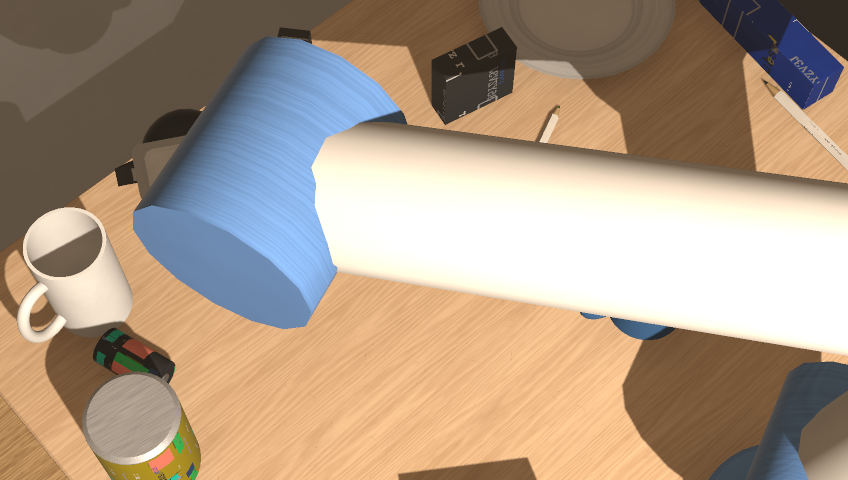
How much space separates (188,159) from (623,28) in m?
0.71

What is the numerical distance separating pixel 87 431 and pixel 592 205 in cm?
50.6

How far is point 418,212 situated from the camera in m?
0.68

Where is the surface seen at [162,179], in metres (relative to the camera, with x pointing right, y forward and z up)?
(-0.136, 0.701, 0.032)

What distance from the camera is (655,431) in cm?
111.6

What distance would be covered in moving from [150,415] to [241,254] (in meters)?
0.37

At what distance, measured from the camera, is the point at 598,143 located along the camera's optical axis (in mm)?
1248

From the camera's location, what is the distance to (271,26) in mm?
1741

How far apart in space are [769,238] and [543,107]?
2.122ft

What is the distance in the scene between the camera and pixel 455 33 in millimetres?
1307

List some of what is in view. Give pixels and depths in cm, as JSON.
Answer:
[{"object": "battery", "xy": [130, 356], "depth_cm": 111.2}, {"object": "can", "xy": [140, 430], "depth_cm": 100.1}]

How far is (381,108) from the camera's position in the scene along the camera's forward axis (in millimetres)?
720

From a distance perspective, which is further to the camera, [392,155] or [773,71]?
[773,71]

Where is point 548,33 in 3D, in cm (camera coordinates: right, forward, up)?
(12.0, 130.2, 20.0)

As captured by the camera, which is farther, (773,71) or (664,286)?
(773,71)

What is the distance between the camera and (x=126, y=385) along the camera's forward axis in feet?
3.34

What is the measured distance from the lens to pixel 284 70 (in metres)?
0.71

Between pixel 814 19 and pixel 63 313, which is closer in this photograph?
pixel 63 313
